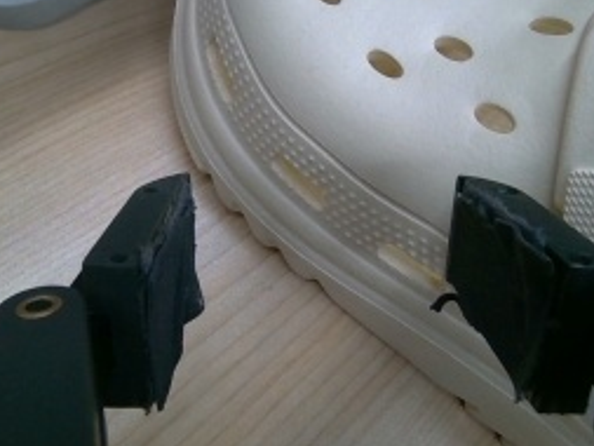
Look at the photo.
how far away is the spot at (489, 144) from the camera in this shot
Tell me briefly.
I'd estimate 101 millimeters.
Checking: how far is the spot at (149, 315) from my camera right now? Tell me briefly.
72 millimeters.
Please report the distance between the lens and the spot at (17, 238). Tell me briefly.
It's 147 millimeters away.
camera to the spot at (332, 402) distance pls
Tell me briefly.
It's roughly 156 millimeters from the lens.
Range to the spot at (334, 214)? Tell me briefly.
137 millimeters, roughly.
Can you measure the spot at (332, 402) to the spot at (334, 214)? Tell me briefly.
Somewhere around 59 millimeters.
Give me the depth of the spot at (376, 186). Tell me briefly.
The depth is 125 millimeters.
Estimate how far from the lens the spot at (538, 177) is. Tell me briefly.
Around 93 millimeters.
